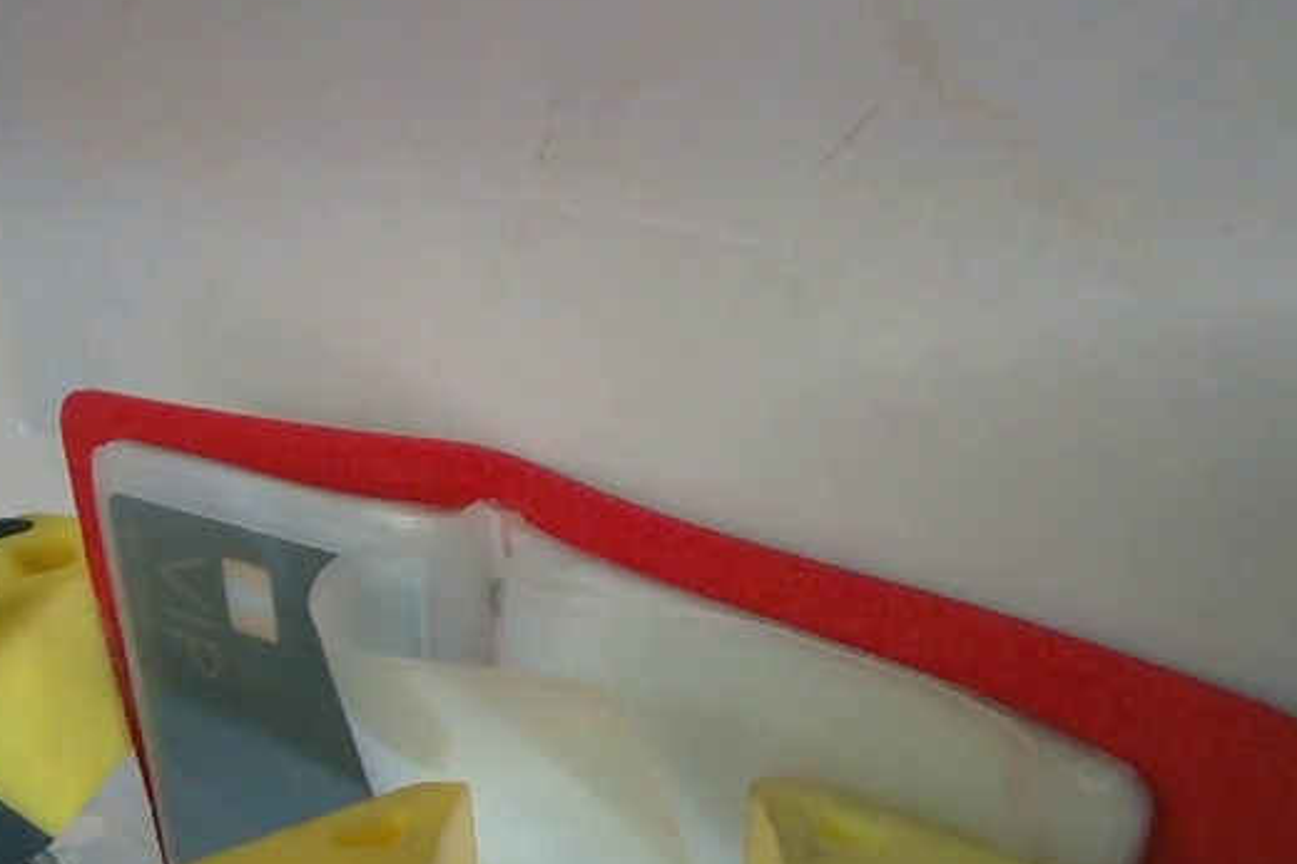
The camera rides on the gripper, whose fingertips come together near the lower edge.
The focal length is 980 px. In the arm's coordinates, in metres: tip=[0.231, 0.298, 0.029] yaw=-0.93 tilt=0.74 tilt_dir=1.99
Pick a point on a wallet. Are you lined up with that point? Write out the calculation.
Wallet: pixel (924, 616)
Spot straight below the gripper: (683, 775)
Offset right in the image ≈ 0.022 m
Offset up in the image ≈ 0.023 m
Image right, in the arm's axes = (cos(yaw), sin(yaw)) = (cos(-0.93), sin(-0.93)) = (0.598, -0.802)
Image up, in the arm's axes = (-sin(yaw), cos(yaw)) = (0.802, 0.598)
Move = offset right × image right + offset up × image up = 0.022 × (0.598, -0.802) + 0.023 × (0.802, 0.598) = (0.032, -0.004) m
Target = tip + move = (0.231, 0.298) + (0.032, -0.004) = (0.263, 0.294) m
Length of the move = √(0.032² + (-0.004)²) = 0.032 m
Lined up (within 0.02 m)? 0.032 ≥ 0.02, so no
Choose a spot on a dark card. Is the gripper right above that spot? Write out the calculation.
Dark card: pixel (240, 678)
Spot straight below the gripper: (683, 775)
Offset right in the image ≈ -0.060 m
Offset up in the image ≈ -0.005 m (measured parallel to the ground, though from here the point appears above the landing spot)
Image right, in the arm's axes = (cos(yaw), sin(yaw)) = (cos(-0.93), sin(-0.93)) = (0.598, -0.802)
Image up, in the arm's axes = (-sin(yaw), cos(yaw)) = (0.802, 0.598)
Move = offset right × image right + offset up × image up = -0.060 × (0.598, -0.802) + (-0.005) × (0.802, 0.598) = (-0.040, 0.045) m
Target = tip + move = (0.231, 0.298) + (-0.040, 0.045) = (0.191, 0.343) m
Length of the move = √((-0.040)² + 0.045²) = 0.060 m
Lined up (within 0.02 m)? 0.060 ≥ 0.02, so no
